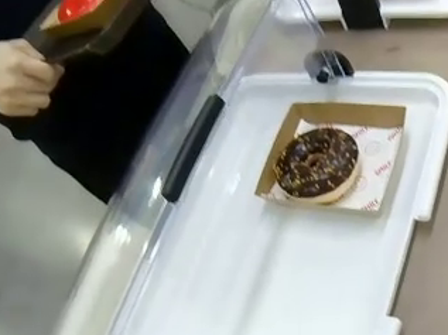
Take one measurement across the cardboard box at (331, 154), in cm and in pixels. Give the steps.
Physical size ≈ 13.9 cm
Opposite edges: (272, 148), (394, 161)
Size in the image = √((394 - 272)² + (161 - 148)²) = 123 px
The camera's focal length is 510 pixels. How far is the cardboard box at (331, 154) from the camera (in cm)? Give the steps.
Distance from the camera = focal length × physical size / size in the image = 510 × 13.9 / 123 = 57.6 cm
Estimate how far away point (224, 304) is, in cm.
52.9
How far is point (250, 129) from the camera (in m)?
0.64
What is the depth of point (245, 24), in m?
0.45
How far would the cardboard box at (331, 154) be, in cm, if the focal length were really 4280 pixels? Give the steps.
Distance from the camera = focal length × physical size / size in the image = 4280 × 13.9 / 123 = 483.7 cm
